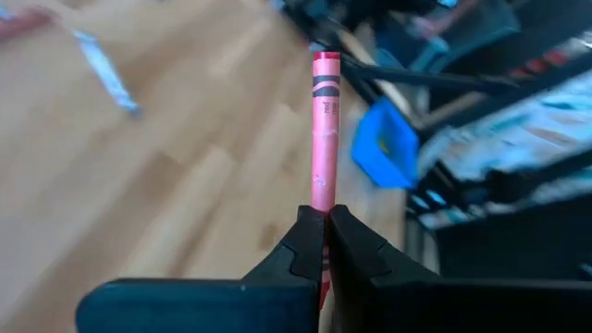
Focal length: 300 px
As the crow flies, the surface at <129, 141> to the surface at <132, 56> is 98 millimetres.
The estimated depth of the surface at <418, 202> from the camera is 797 millimetres.
The range from the camera to the surface at <132, 56> is 309 millimetres.
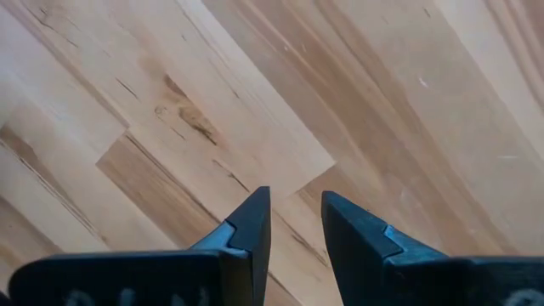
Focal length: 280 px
As the crow flies, the surface at <101, 63> to the surface at <192, 151> is 78 millimetres.
The estimated depth of the surface at <352, 182> from the camera is 169 millimetres.
The range from the camera to the surface at <490, 255> is 171 millimetres.
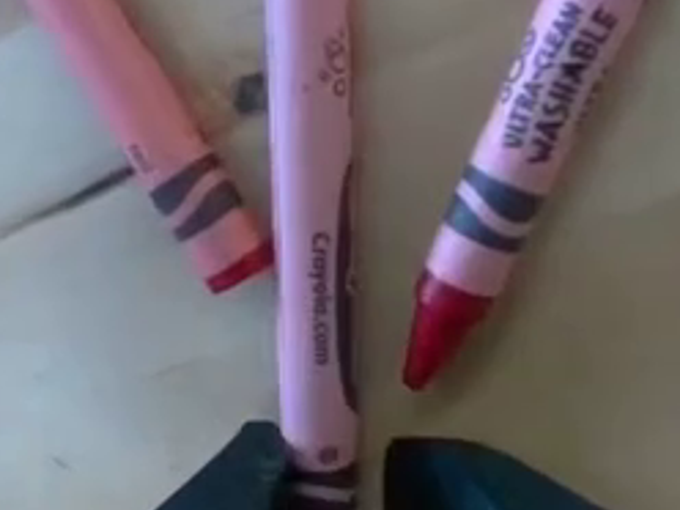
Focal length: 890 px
As the crow flies, the surface at <593, 58> to the surface at <629, 423> is 38 millimetres.
The estimated depth of the surface at <377, 349> from the camera is 98 millimetres.
The range from the camera to the surface at <275, 289> is 99 millimetres.
